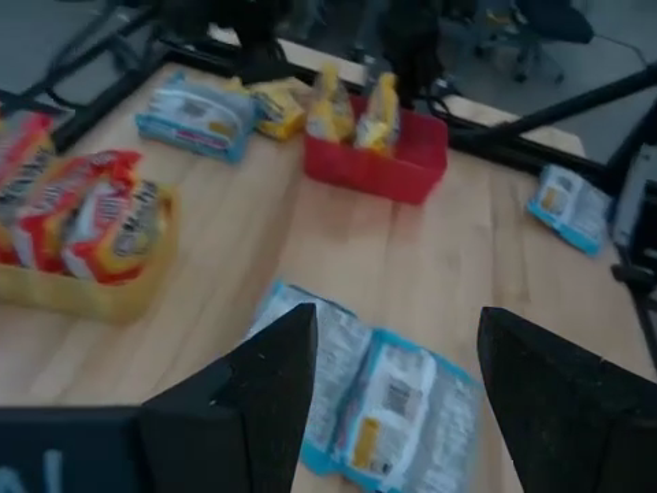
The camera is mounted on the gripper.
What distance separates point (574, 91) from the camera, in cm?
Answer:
303.7 cm
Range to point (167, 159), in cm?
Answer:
55.9 cm
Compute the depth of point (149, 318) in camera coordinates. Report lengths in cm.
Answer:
41.5 cm
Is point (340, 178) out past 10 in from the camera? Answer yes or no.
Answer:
yes
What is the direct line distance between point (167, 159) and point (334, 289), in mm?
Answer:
267 mm
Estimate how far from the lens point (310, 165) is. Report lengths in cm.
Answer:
57.5 cm
